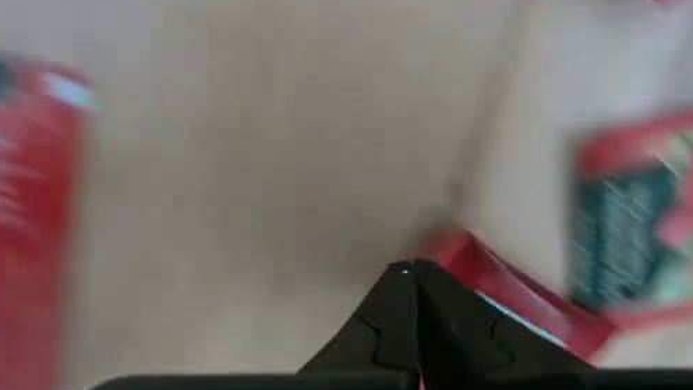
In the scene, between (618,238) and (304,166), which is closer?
(304,166)

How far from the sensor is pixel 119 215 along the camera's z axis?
97 mm

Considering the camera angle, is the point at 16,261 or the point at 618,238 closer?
the point at 16,261

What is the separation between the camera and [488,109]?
0.347 ft

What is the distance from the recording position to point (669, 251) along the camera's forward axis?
0.420 feet

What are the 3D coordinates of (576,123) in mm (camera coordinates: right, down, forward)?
(58, -18, 111)

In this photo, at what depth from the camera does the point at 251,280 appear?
10.8 centimetres

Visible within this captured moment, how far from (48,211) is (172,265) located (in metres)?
0.027

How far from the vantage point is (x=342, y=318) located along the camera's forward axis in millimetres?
116

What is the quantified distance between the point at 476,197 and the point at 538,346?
5.4 cm

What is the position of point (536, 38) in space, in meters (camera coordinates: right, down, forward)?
(0.044, -0.036, 0.102)

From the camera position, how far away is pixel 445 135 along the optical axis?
106mm

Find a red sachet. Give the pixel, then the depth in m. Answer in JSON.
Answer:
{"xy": [516, 304], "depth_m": 0.125}

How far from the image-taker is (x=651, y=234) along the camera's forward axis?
0.408 feet

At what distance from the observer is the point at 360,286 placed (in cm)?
11.4

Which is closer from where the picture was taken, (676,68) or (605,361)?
(676,68)

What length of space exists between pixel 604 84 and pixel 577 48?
1.3 centimetres

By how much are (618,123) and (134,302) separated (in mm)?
126
